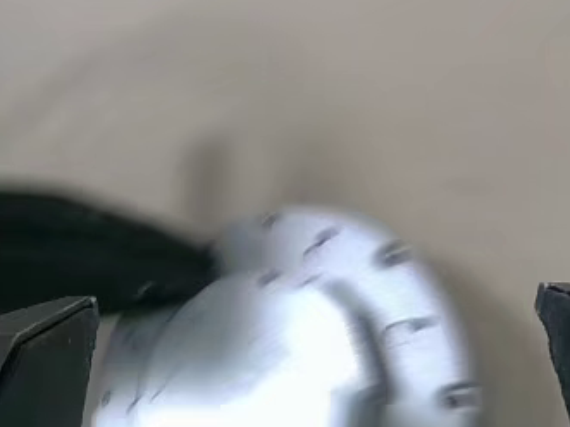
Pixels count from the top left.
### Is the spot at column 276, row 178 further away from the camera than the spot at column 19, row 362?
yep

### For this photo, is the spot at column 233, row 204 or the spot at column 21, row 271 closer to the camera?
the spot at column 21, row 271

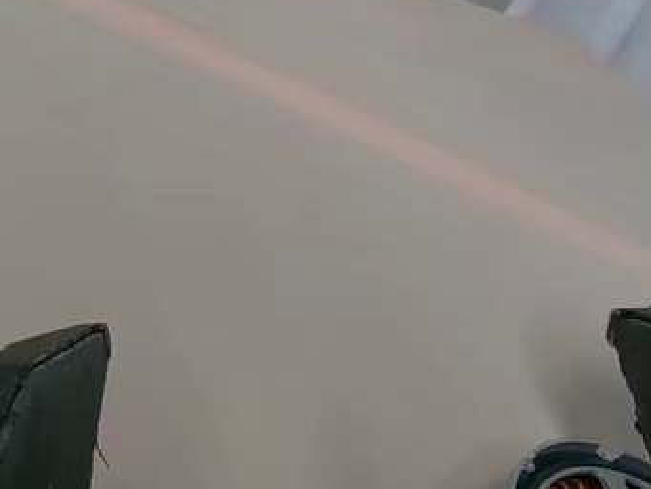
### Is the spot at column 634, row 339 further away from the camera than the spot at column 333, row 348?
nope

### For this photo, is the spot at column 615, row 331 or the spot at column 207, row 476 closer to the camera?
the spot at column 615, row 331

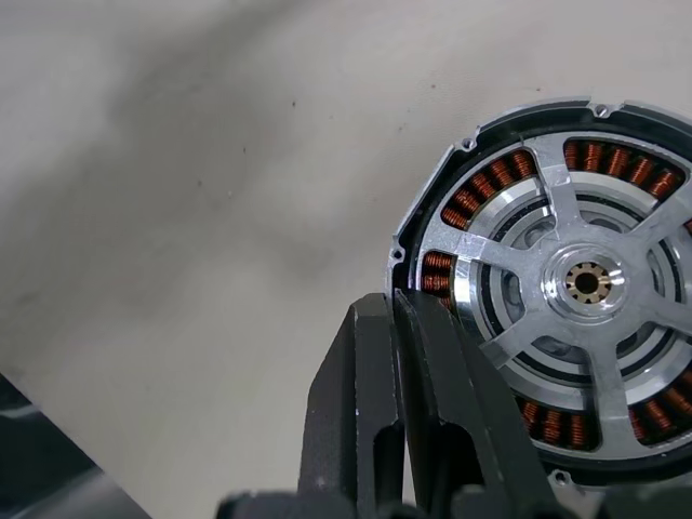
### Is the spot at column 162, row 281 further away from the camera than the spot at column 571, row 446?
yep

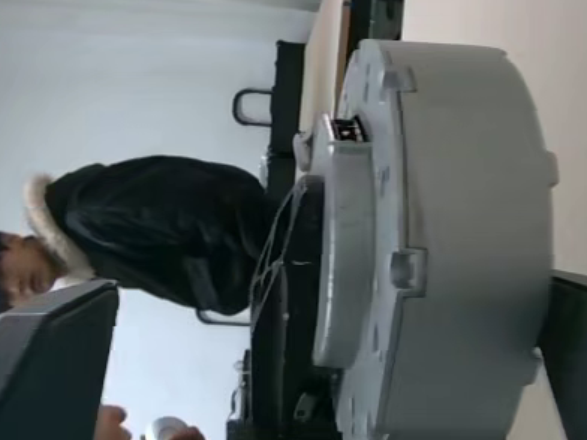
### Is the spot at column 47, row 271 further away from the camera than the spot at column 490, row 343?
yep

